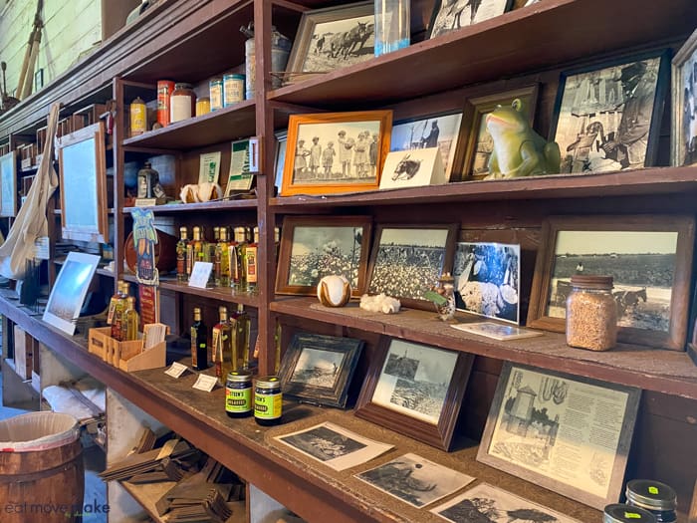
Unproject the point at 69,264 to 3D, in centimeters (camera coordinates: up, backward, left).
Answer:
(-2, -317, 166)

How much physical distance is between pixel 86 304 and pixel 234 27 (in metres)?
1.92

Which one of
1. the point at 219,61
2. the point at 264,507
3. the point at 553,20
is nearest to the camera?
the point at 553,20

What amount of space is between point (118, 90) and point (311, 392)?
5.90 ft

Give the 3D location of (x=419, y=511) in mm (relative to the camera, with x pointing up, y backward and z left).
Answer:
(-481, -1028, -137)

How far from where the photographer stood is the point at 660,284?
104cm

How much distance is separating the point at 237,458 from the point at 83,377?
2338 millimetres

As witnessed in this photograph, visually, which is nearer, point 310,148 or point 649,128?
point 649,128

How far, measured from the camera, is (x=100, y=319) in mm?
2938

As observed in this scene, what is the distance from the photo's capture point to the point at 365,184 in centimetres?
154

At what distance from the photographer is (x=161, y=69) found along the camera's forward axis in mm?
2379

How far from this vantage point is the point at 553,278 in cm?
119

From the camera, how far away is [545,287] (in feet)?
3.93

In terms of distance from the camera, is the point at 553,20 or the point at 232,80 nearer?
the point at 553,20

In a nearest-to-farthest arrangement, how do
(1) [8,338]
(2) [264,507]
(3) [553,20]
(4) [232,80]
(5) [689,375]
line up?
(5) [689,375]
(3) [553,20]
(2) [264,507]
(4) [232,80]
(1) [8,338]

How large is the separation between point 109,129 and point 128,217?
45cm

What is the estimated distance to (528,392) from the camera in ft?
4.00

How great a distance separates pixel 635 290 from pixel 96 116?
9.00 ft

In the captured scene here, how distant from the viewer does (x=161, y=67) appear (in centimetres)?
235

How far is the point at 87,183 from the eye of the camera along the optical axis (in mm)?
2887

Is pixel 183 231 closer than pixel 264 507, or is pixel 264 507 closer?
pixel 264 507

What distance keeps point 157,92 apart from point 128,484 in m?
1.71

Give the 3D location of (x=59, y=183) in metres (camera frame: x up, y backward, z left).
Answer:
(0.49, -3.39, 1.84)
